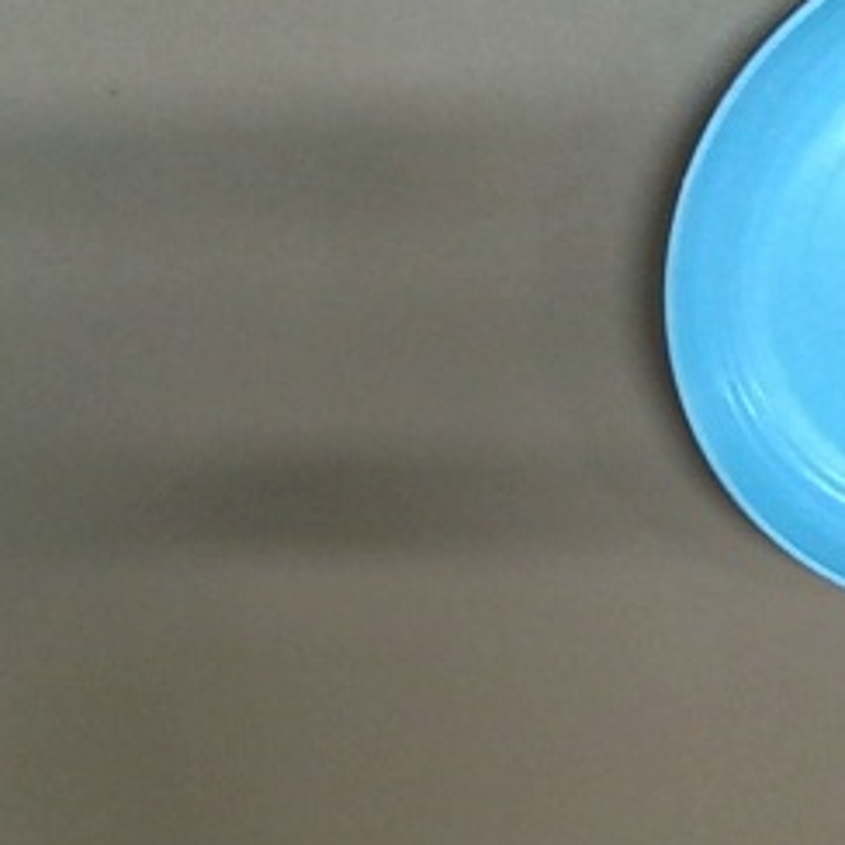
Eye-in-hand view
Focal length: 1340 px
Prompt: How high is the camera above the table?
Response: approximately 39 cm

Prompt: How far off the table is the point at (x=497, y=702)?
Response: approximately 0 cm

